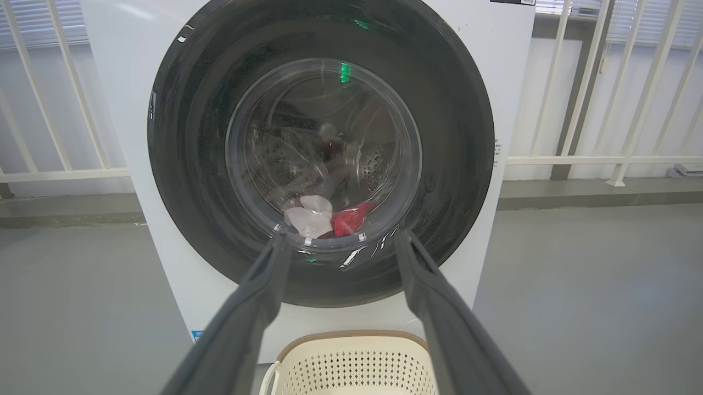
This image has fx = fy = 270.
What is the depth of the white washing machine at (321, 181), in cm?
40.9
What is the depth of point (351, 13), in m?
0.296
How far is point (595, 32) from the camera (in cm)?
107.6
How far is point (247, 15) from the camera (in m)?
0.291
